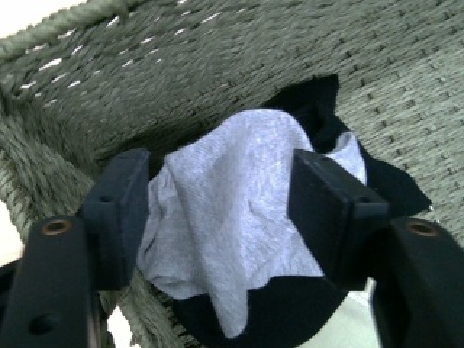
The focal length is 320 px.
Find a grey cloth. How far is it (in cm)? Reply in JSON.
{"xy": [222, 242], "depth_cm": 14.6}
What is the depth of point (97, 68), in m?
0.126
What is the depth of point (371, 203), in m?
0.074
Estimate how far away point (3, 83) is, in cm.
10.5
